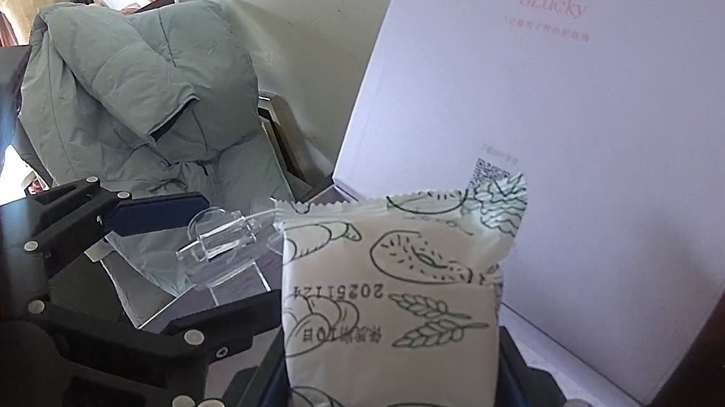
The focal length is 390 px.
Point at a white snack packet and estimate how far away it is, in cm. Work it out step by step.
Position in the image: (393, 283)
Edge pixels: (284, 340), (497, 336)
Size in the image = sqrt((497 - 284)^2 + (340 - 336)^2) = 213 px
Real size: about 5.3 cm
Distance = focal length * real size / size in the image = 390 * 5.3 / 213 = 9.7 cm
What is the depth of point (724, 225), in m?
0.10
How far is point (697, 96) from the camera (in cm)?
10.4
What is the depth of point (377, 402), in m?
0.08
